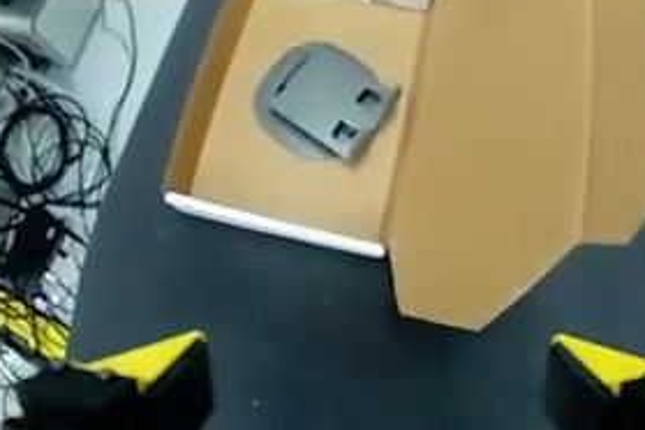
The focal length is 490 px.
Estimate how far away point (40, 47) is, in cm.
92.1
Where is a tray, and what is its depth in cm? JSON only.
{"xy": [209, 86], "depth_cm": 32.6}
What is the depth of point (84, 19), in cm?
103.5
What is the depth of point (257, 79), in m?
0.348
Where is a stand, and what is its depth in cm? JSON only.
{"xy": [324, 93], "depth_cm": 32.8}
